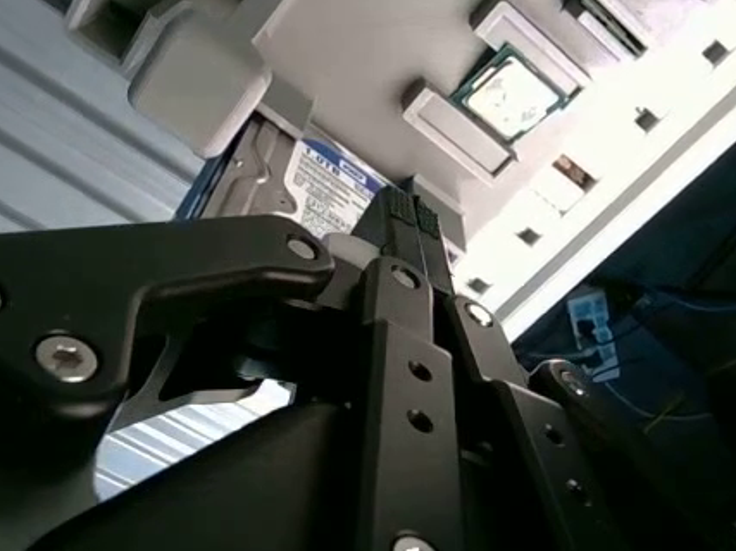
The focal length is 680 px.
Point x=719, y=315 sits 52.2 in from the camera.
The segment joining point x=147, y=315 and point x=216, y=169 has a length of 6.7 in.
The camera sees point x=359, y=539 at a depth of 2.6 in.
Of point x=147, y=315 and point x=593, y=257, the one in front from the camera's view is point x=147, y=315.
In the depth comparison of point x=216, y=169 and point x=598, y=283, the closer one is point x=216, y=169.
